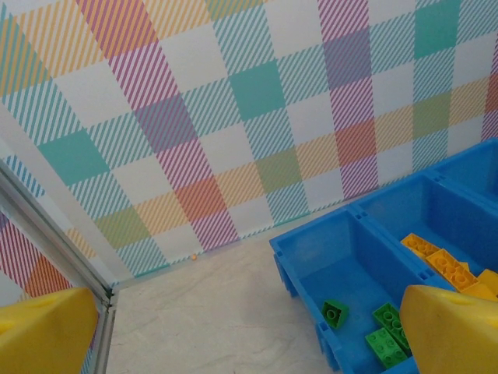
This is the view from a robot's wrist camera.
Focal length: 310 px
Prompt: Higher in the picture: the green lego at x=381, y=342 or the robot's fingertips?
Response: The robot's fingertips

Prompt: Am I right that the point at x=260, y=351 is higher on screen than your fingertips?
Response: No

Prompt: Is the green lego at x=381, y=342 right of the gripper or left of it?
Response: Right

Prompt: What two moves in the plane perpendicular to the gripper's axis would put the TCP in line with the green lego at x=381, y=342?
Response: Right by 0.188 m / down by 0.301 m

